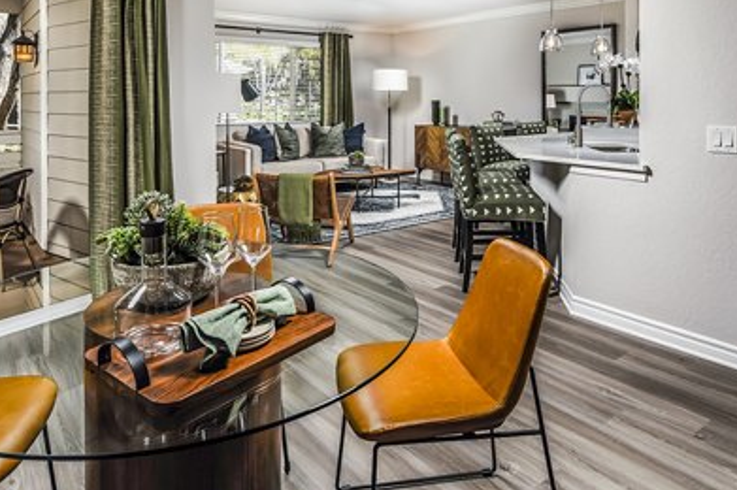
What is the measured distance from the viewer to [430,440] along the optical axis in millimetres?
1546

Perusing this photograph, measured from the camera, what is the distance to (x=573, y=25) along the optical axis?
281 inches

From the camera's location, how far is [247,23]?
26.1ft

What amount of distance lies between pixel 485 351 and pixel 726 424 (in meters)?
1.34

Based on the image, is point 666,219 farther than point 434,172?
No

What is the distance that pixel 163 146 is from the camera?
374cm

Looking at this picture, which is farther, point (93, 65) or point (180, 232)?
point (93, 65)

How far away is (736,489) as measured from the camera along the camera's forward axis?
6.67ft

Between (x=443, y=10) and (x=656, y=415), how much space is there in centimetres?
646

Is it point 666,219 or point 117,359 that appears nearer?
point 117,359

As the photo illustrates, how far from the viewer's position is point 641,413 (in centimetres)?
250

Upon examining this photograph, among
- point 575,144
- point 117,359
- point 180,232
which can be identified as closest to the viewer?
point 117,359

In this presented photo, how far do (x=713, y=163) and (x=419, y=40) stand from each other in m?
7.01

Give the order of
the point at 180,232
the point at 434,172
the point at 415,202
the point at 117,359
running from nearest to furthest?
the point at 117,359, the point at 180,232, the point at 415,202, the point at 434,172

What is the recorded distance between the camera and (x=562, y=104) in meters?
7.41

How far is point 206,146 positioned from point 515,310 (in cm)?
316

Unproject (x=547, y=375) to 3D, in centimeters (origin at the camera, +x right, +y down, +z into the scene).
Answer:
(82, 60, 283)

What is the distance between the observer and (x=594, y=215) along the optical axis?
3.48m

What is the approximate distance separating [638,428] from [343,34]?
7.64 metres

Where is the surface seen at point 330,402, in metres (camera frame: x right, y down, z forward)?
(-0.08, 0.32, 1.25)

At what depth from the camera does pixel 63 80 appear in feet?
13.7

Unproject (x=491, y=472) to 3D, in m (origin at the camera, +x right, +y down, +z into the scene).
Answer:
(0.41, 0.77, 2.09)

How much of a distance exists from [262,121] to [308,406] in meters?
7.68
